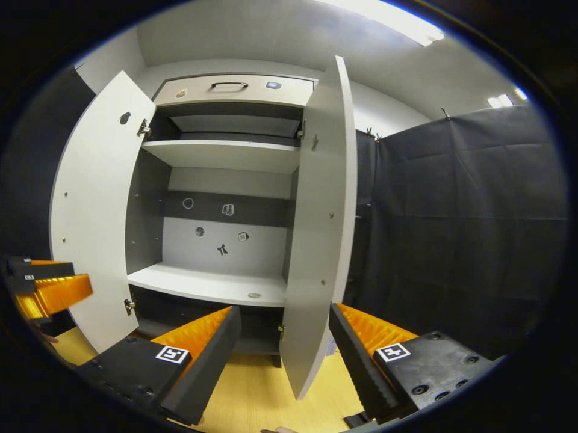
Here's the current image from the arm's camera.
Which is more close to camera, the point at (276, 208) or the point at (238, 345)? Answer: the point at (238, 345)
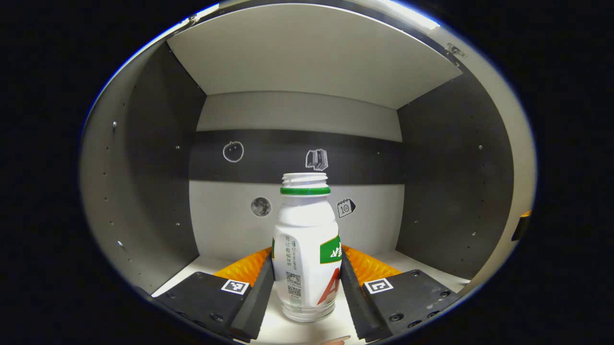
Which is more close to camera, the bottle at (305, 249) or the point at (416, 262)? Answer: the bottle at (305, 249)
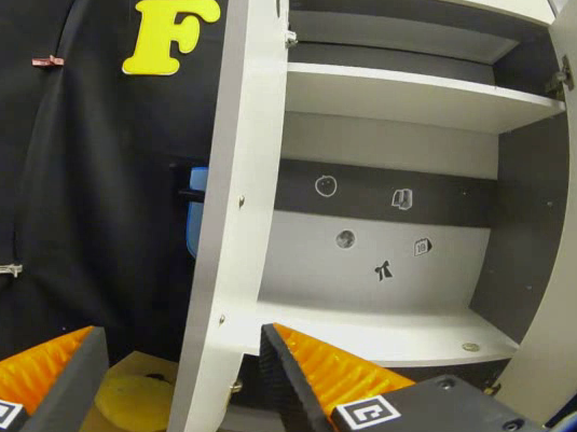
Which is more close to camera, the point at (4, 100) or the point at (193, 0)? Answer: the point at (4, 100)
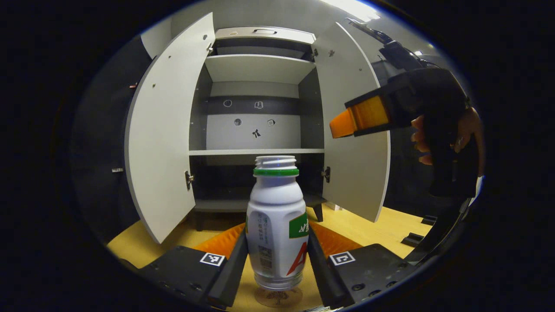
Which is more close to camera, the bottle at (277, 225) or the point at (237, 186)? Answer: the bottle at (277, 225)
